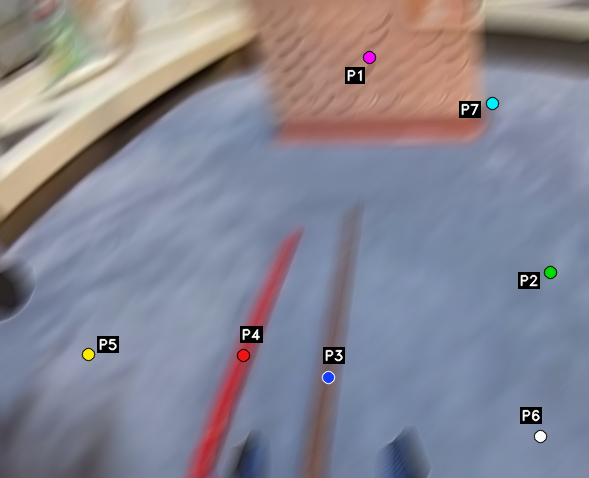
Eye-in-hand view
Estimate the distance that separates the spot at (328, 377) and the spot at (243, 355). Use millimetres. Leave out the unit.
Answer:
46
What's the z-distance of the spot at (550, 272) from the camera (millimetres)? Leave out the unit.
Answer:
225
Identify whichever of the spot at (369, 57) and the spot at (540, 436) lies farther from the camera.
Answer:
spot at (369, 57)
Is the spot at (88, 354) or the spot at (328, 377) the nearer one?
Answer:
spot at (328, 377)
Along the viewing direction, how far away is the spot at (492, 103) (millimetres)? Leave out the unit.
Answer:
420
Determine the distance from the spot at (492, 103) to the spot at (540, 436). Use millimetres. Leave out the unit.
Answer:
359
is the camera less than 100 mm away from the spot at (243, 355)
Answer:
No
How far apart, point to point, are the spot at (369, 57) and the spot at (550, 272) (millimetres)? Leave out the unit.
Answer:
217
